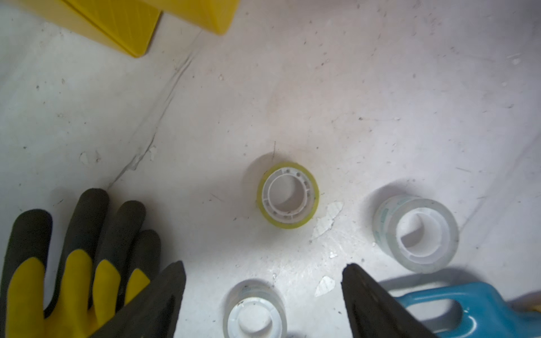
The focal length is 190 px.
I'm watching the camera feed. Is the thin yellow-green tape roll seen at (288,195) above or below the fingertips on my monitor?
Above.
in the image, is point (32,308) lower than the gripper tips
Yes.
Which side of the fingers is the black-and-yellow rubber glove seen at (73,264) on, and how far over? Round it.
Left 12 cm.
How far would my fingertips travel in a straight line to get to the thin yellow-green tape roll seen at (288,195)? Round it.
6 cm.
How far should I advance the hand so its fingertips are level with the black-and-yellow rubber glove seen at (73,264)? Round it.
2 cm.
